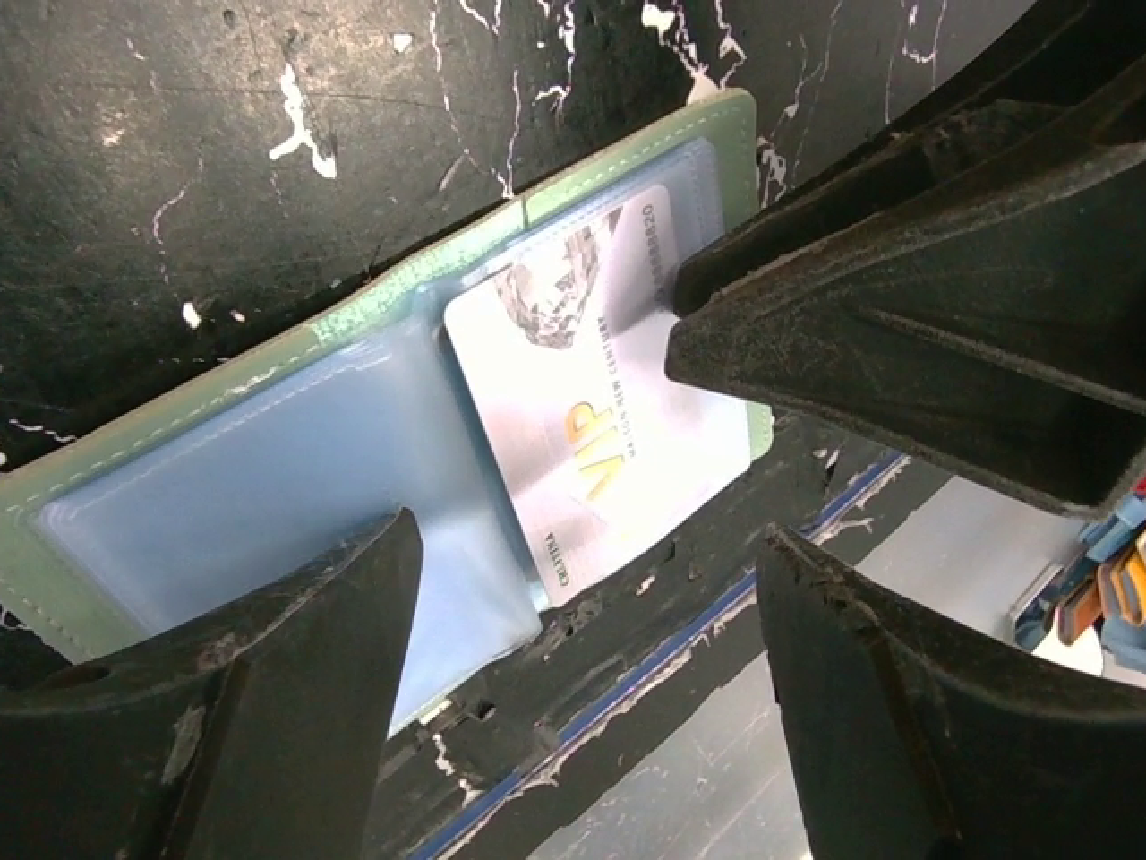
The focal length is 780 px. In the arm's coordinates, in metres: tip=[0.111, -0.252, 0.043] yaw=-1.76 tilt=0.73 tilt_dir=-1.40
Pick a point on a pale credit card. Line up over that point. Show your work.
Pale credit card: at (620, 447)
Where the gripper would land: (520, 478)
Error right in the image ≈ 0.026 m
Error up in the image ≈ -0.005 m (measured parallel to the ground, though from here the point appears above the landing spot)
Image right, in the arm's axes = (cos(yaw), sin(yaw)) = (cos(-1.76), sin(-1.76)) = (-0.188, -0.982)
Image up, in the arm's axes = (-sin(yaw), cos(yaw)) = (0.982, -0.188)
Move = error right × image right + error up × image up = 0.026 × (-0.188, -0.982) + (-0.005) × (0.982, -0.188) = (-0.010, -0.025) m
New position = tip + move = (0.111, -0.252) + (-0.010, -0.025) = (0.101, -0.277) m
Distance to move = √((-0.010)² + (-0.025)²) = 0.027 m
Lined up before moving (within 0.02 m)? 0.027 ≥ 0.02, so no
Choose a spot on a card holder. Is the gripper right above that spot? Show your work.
Card holder: at (167, 515)
Where the gripper would land: (520, 478)
Error right in the image ≈ -0.062 m
Error up in the image ≈ 0.022 m (measured parallel to the ground, though from here the point appears below the landing spot)
Image right, in the arm's axes = (cos(yaw), sin(yaw)) = (cos(-1.76), sin(-1.76)) = (-0.188, -0.982)
Image up, in the arm's axes = (-sin(yaw), cos(yaw)) = (0.982, -0.188)
Move = error right × image right + error up × image up = -0.062 × (-0.188, -0.982) + 0.022 × (0.982, -0.188) = (0.033, 0.057) m
New position = tip + move = (0.111, -0.252) + (0.033, 0.057) = (0.144, -0.195) m
Distance to move = √(0.033² + 0.057²) = 0.066 m
Lined up (within 0.02 m)? 0.066 ≥ 0.02, so no
